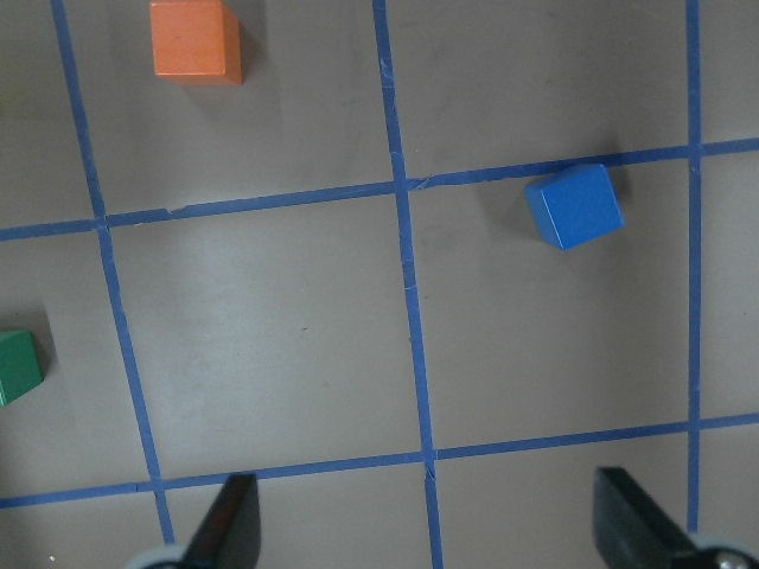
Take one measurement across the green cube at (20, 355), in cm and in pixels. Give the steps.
Actual span ≈ 5.2 cm
Edge pixels: (20, 331), (20, 395)
Span in the image = 395 - 331 = 64 px
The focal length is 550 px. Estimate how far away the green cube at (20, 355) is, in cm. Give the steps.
Distance = focal length · actual span / span in the image = 550 · 5.2 / 64 = 44.7 cm
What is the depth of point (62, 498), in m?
0.498
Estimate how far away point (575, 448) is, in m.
0.491
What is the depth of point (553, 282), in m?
0.460
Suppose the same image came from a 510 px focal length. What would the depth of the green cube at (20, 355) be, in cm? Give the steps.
Distance = focal length · actual span / span in the image = 510 · 5.2 / 64 = 41.4 cm
